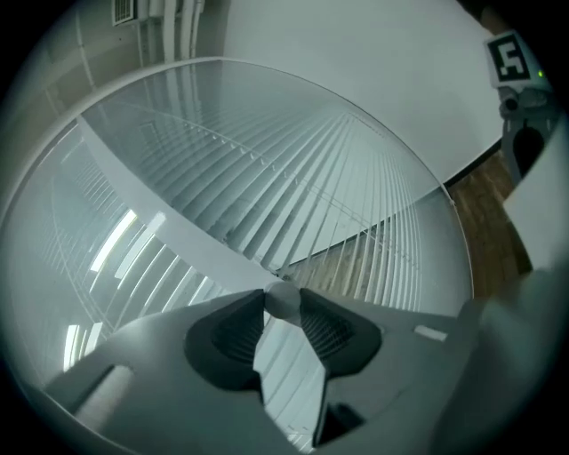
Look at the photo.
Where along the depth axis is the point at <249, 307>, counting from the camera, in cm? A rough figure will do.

8 cm from the camera.

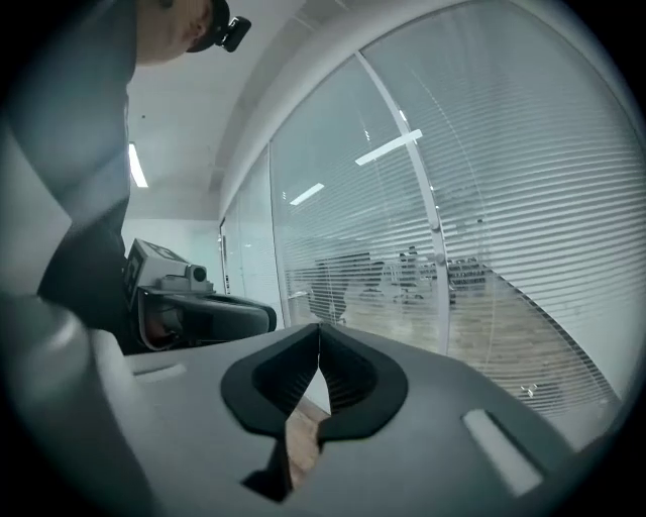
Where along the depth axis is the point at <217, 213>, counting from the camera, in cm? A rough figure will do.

310 cm from the camera.

